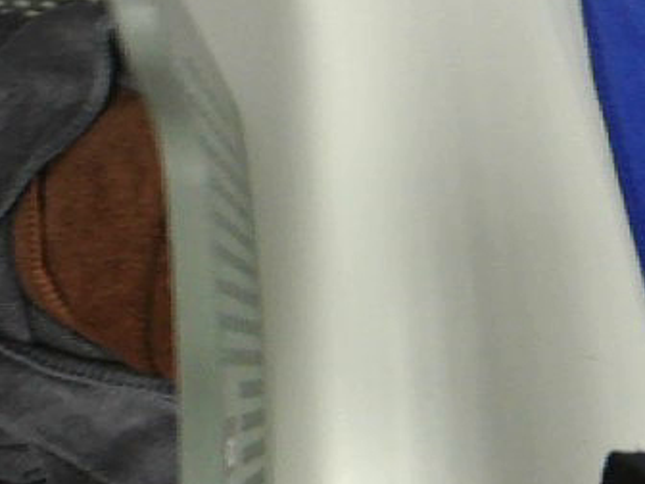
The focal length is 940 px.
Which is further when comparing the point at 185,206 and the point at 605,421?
the point at 605,421

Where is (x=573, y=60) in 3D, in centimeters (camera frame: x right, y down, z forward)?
(10.1, -7.3, 39.0)

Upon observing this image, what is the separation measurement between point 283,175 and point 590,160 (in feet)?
0.406

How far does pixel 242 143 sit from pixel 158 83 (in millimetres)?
189

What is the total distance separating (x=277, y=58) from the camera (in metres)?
0.402

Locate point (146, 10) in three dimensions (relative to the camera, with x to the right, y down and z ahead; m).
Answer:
(-0.034, -0.045, 0.185)

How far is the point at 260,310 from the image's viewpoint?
14.92 inches

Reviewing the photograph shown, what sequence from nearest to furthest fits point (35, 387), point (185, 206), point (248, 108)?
point (185, 206), point (35, 387), point (248, 108)

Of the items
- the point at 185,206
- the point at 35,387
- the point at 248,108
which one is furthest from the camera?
the point at 248,108

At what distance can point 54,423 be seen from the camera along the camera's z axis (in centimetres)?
32.9

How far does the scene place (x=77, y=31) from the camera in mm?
351

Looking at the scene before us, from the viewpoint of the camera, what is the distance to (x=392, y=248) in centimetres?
38.7

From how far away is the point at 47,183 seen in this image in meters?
0.335

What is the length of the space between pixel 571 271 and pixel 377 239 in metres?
0.078

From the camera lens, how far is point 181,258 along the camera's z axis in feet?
0.652

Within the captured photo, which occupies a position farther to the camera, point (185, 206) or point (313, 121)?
point (313, 121)

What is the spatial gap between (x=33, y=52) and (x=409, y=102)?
15.0 centimetres

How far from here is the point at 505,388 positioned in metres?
0.376

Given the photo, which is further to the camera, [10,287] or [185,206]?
[10,287]

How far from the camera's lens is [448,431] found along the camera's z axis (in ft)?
1.234

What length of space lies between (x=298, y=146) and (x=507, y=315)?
0.110 meters

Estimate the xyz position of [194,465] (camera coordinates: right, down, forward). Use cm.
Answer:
(-2.6, 4.5, 19.0)

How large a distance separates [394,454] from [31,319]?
151 mm
